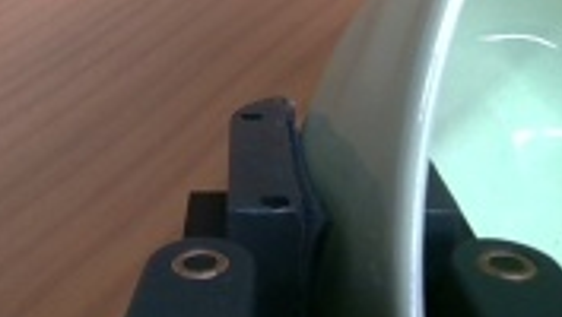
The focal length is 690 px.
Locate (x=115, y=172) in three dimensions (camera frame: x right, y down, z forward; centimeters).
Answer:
(-3.3, 0.3, 13.7)

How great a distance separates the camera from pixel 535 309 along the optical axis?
0.222ft

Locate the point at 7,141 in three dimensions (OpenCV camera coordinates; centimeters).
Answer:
(-5.3, -0.3, 13.1)

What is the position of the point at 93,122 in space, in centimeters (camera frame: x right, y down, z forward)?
(-3.8, -0.7, 13.8)

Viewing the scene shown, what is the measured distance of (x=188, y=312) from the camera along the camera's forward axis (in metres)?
0.067

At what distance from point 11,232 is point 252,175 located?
0.063 meters

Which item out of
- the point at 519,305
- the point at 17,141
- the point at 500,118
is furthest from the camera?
the point at 500,118

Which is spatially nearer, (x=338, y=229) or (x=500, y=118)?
(x=338, y=229)

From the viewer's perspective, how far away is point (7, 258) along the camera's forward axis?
12.7cm

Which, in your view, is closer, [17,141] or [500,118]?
[17,141]

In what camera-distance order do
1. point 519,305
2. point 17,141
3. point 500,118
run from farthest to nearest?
point 500,118
point 17,141
point 519,305

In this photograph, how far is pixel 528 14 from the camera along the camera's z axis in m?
0.161

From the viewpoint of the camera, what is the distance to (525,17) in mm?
162

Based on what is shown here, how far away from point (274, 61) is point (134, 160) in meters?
0.039

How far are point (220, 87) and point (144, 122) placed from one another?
1.9 cm

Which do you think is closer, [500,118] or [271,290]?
[271,290]

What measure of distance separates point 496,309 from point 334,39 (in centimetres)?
10.3

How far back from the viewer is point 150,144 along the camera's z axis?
0.141m

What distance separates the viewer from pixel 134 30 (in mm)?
144

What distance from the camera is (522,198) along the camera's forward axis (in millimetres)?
165

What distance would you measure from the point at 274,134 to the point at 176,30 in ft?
0.192

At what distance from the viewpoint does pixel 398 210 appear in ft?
0.240

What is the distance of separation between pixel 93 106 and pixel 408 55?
8.1cm
